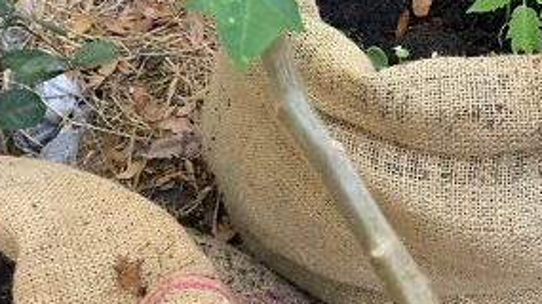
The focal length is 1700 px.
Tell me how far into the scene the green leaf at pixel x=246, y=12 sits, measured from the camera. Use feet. 3.2 feet
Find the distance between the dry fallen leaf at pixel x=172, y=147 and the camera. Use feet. 5.2 feet
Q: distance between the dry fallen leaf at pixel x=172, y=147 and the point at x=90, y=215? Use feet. 1.0 feet
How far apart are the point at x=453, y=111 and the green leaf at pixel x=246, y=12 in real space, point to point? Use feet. 0.8 feet
